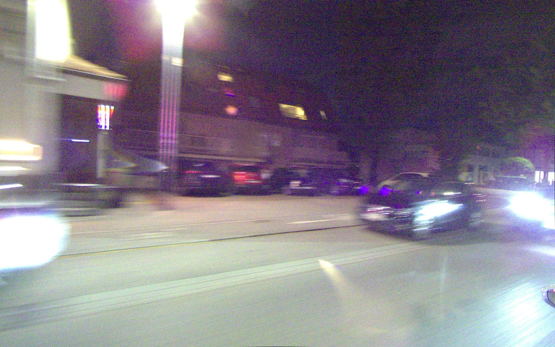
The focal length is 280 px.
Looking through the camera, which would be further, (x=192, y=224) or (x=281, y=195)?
(x=281, y=195)

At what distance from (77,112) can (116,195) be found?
5.49 metres

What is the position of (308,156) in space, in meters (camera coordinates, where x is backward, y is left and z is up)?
(-23.93, -2.44, 1.57)

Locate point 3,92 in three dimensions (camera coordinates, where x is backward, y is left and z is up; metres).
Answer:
(-6.45, 6.25, 1.81)

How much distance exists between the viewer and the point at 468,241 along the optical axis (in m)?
6.58

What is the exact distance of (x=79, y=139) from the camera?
11882 mm

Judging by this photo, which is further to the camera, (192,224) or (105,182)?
(105,182)

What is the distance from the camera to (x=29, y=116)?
667 centimetres

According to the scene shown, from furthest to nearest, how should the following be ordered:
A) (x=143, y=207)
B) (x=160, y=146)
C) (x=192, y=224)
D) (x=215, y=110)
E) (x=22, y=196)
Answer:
(x=215, y=110) → (x=160, y=146) → (x=143, y=207) → (x=192, y=224) → (x=22, y=196)

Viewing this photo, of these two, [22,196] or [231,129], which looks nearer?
[22,196]

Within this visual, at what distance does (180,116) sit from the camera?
1986 cm

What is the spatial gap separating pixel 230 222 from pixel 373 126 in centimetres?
1421

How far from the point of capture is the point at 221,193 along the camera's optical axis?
13.4m

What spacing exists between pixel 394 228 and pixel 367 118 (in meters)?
13.9

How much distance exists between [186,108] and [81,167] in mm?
8874

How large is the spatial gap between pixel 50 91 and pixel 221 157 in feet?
42.8

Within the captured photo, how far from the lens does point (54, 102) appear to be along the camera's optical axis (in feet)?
27.5

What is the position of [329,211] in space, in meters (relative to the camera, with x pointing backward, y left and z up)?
(-9.87, -1.73, -1.19)

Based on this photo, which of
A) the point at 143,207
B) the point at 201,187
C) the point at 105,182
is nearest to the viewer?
the point at 105,182

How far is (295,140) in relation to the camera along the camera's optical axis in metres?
25.2

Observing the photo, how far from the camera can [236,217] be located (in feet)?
26.6

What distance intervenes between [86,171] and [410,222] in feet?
41.0

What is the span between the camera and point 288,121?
24034 millimetres
